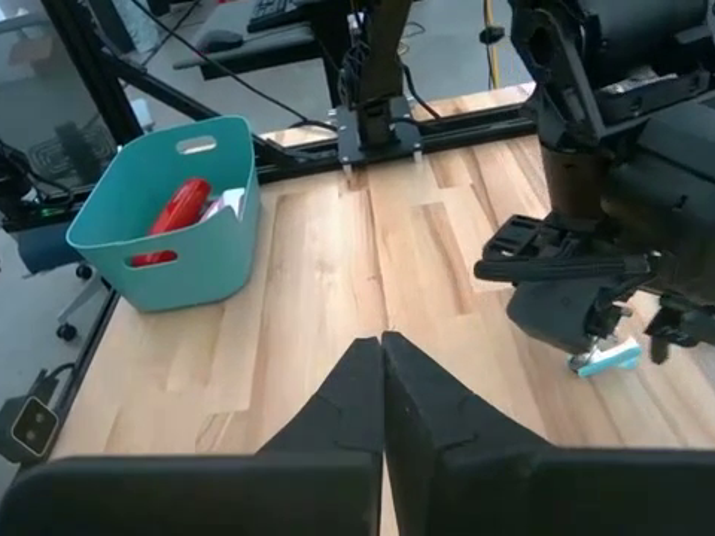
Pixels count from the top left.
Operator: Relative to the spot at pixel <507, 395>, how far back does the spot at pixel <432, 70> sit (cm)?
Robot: 278.5
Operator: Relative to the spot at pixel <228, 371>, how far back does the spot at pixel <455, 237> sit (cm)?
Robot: 9.9
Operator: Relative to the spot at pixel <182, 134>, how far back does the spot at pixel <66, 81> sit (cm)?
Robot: 99.6
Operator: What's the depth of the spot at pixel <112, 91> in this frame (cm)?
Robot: 64.9
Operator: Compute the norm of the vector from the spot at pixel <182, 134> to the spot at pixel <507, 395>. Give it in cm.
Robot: 55.8
